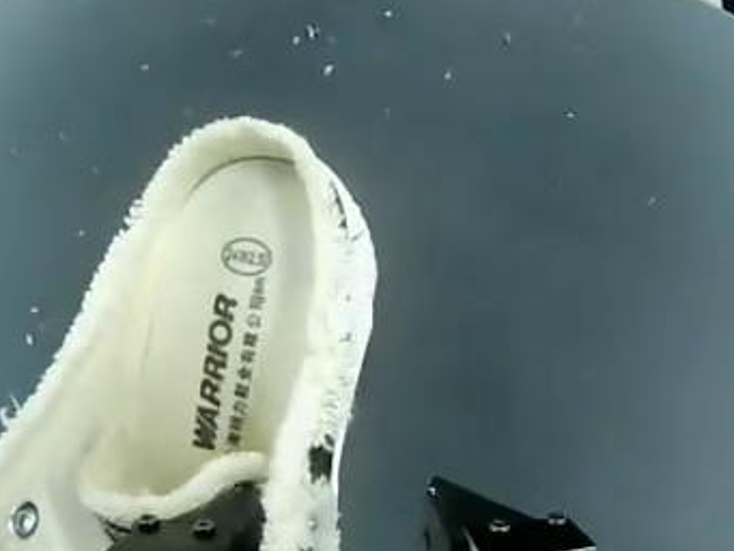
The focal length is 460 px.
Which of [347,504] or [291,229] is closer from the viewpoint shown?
[291,229]

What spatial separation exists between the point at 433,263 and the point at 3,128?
0.876ft

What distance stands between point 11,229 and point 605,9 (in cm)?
32.1

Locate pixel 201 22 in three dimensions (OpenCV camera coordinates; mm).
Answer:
(-81, -130, 193)

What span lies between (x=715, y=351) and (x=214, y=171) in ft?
0.635

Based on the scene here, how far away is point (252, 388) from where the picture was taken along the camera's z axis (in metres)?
0.110

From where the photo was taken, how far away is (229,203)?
0.123m

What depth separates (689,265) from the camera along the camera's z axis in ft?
0.486

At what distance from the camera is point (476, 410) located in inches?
5.88

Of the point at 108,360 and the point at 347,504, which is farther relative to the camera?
the point at 347,504

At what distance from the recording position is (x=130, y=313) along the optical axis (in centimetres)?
10.9

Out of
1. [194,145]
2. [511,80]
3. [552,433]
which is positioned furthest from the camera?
[511,80]

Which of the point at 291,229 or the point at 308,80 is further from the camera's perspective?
the point at 308,80

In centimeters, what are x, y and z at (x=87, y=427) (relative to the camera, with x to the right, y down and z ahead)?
(-6.7, 3.5, 8.9)

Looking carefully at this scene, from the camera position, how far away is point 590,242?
0.155 metres

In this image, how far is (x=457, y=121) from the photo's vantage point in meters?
0.168

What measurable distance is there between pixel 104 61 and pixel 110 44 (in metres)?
0.013

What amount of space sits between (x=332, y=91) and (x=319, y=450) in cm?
14.4

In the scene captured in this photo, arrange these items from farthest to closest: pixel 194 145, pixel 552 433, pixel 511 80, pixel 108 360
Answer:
pixel 511 80
pixel 552 433
pixel 194 145
pixel 108 360

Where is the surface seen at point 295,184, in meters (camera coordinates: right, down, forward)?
(-0.019, -0.025, 0.120)

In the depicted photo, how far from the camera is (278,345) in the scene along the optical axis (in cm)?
11.1

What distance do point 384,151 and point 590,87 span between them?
3.72 inches

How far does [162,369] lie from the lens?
0.110m
